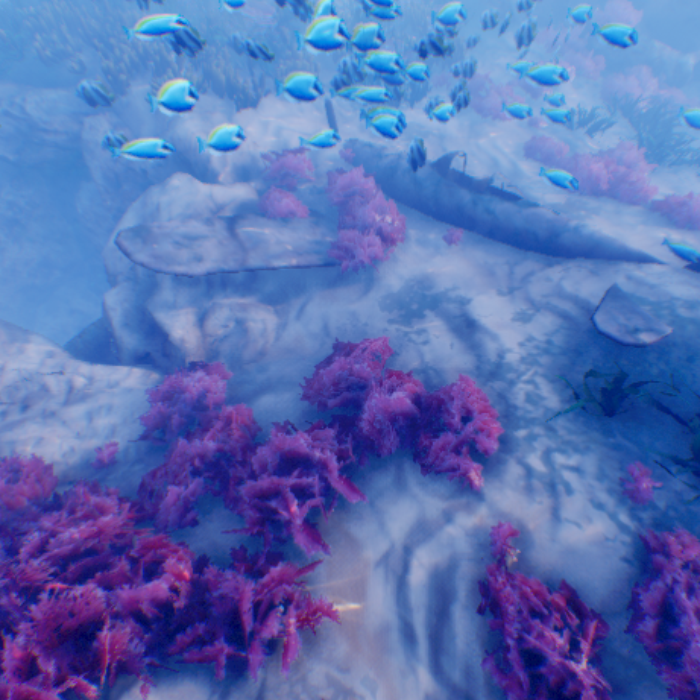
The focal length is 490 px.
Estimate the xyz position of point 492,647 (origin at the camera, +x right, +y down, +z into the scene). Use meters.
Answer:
(1.34, 2.78, 4.34)

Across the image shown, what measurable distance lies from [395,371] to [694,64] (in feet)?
56.6

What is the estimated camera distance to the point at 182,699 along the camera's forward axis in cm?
424

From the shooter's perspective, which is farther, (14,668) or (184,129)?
(184,129)

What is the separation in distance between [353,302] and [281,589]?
533cm

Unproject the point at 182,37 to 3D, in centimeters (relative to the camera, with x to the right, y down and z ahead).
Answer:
(-262, -496, 814)

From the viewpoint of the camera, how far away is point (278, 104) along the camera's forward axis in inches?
545

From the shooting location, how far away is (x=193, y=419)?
24.7 feet

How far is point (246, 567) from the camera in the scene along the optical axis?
504 centimetres

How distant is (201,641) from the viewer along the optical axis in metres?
4.47

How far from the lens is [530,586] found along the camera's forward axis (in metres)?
4.38

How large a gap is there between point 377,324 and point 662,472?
4.73m

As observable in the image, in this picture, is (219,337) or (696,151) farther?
(696,151)

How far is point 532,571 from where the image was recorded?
4760mm

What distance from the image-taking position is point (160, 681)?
4.38m

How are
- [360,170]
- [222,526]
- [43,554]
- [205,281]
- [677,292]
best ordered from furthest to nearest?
1. [360,170]
2. [205,281]
3. [677,292]
4. [222,526]
5. [43,554]

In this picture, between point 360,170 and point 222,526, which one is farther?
point 360,170

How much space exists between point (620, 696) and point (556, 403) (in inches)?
123

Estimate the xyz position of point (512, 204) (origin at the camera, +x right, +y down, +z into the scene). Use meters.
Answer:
(3.29, -2.91, 9.63)

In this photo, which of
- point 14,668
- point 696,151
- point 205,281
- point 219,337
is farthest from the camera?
point 696,151

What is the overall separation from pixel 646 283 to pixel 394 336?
4153 mm

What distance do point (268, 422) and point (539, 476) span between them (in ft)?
12.6

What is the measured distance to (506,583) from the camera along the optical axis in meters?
4.29
